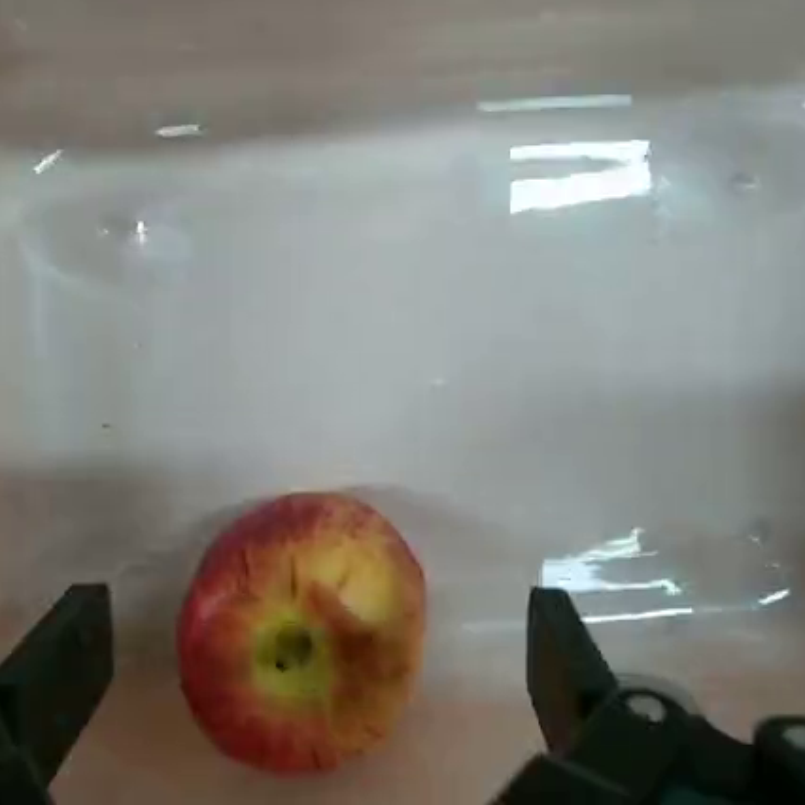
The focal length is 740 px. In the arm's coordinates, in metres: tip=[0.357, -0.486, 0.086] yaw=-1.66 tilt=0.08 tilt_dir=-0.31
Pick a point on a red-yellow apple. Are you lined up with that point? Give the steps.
Red-yellow apple: at (303, 620)
Spot straight below the gripper: (329, 559)
Error right in the picture ~ -0.007 m
Error up in the picture ~ -0.014 m
Picture right, in the arm's axes = (cos(yaw), sin(yaw)) = (cos(-1.66), sin(-1.66)) = (-0.089, -0.996)
Picture up, in the arm's axes = (-sin(yaw), cos(yaw)) = (0.996, -0.089)
Move = error right * picture right + error up * picture up = -0.007 * (-0.089, -0.996) + (-0.014) * (0.996, -0.089) = (-0.013, 0.008) m
Goal = tip + move = (0.357, -0.486) + (-0.013, 0.008) = (0.344, -0.478) m
Length of the move = sqrt((-0.013)**2 + 0.008**2) = 0.015 m
Lined up (within 0.02 m)? 0.015 < 0.02, so yes
